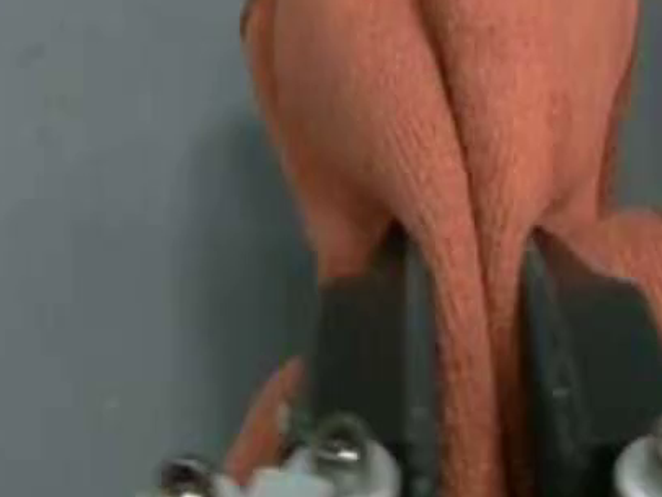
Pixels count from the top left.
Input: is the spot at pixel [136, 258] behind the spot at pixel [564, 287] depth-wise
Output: yes
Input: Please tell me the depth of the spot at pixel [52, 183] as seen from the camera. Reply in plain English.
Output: The camera sees the spot at pixel [52, 183] at a depth of 248 millimeters.
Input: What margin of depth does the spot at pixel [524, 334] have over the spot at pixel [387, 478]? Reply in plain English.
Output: The additional distance from the camera to the spot at pixel [524, 334], beyond the spot at pixel [387, 478], is 23 millimeters.
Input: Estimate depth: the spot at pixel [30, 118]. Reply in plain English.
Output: The image puts the spot at pixel [30, 118] at a depth of 265 millimeters.
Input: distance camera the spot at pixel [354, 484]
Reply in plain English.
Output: The spot at pixel [354, 484] has a depth from the camera of 84 millimeters.
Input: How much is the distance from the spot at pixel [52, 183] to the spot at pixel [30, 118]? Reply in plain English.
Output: Measured in 3D, the distance from the spot at pixel [52, 183] to the spot at pixel [30, 118] is 27 millimeters.
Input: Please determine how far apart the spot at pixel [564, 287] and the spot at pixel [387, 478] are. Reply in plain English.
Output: Going straight from the spot at pixel [564, 287] to the spot at pixel [387, 478] covers 37 millimeters.
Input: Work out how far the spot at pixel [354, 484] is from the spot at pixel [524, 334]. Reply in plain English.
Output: The vector from the spot at pixel [354, 484] to the spot at pixel [524, 334] has a length of 34 millimeters.
